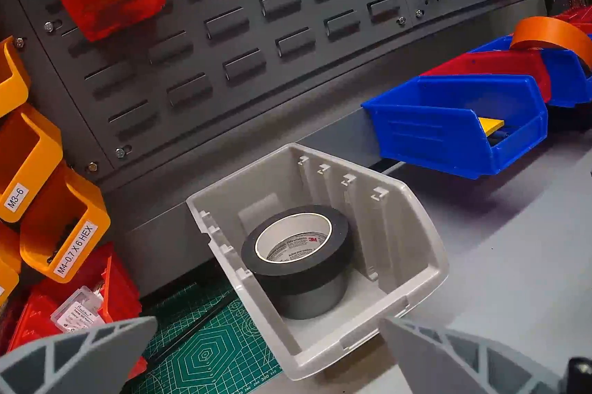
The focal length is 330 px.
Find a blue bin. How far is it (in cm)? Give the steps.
Position in the image: (426, 124)
Edge pixels: (374, 128), (546, 125)
Apparent size = √((546 - 374)² + (128 - 125)²) = 172 px
Real size ≈ 19.8 cm
Distance = focal length × real size / apparent size = 330 × 19.8 / 172 = 38.0 cm
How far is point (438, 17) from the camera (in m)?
0.458
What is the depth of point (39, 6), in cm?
29.4
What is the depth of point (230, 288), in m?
0.485
